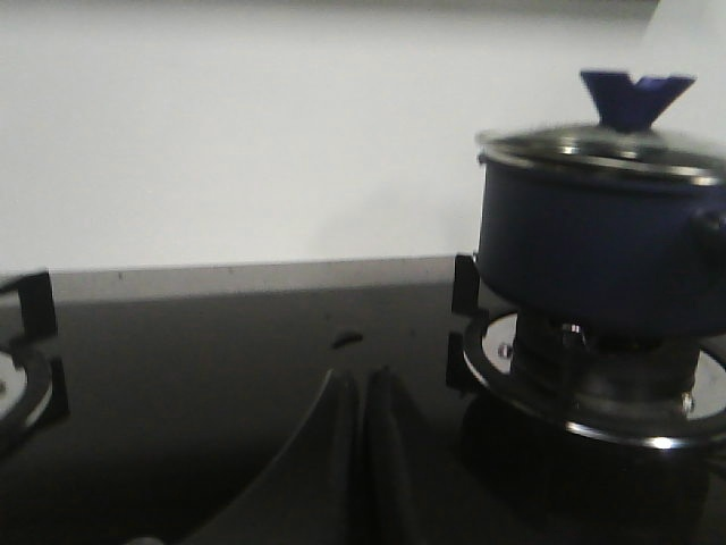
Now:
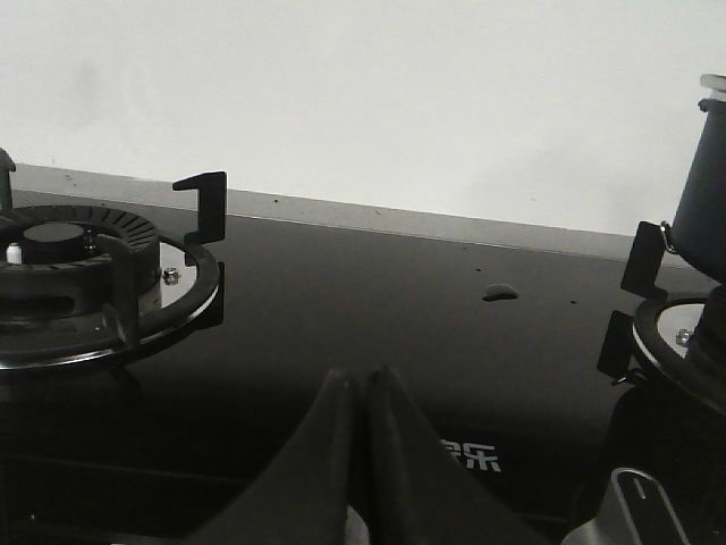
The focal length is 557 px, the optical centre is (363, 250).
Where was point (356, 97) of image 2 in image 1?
[189, 161]
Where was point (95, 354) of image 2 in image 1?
out of view
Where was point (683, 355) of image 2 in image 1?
[506, 369]
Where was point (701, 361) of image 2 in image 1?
[522, 373]
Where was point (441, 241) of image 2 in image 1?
[293, 292]
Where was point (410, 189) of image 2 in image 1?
[259, 242]
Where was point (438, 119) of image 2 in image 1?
[275, 174]
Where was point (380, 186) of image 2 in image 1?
[229, 244]
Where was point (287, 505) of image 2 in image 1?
on the gripper
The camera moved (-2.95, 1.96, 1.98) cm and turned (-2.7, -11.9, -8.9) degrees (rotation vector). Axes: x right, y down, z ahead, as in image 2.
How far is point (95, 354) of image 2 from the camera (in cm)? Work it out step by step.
In image 1: out of view, so can't triangulate
Depth ≈ 27.1 cm
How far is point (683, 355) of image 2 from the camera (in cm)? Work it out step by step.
In image 1: (506, 369)
Lens distortion: small
With the camera's turn undone = (506, 369) rotated by (2.7, 11.9, 8.9) degrees = (615, 381)
Shift in x = 615 - 683 = -68 px
Pixels from centre = 615 - 363 = 252 px
Depth = (focal length · move right - pixels from centre · move ahead) / shift = (557 · (-2.95) - 252 · 1.98) / (-68) = (-1643.15 - 498.96) / (-68) = -2142.11 / (-68) = 31.5 cm
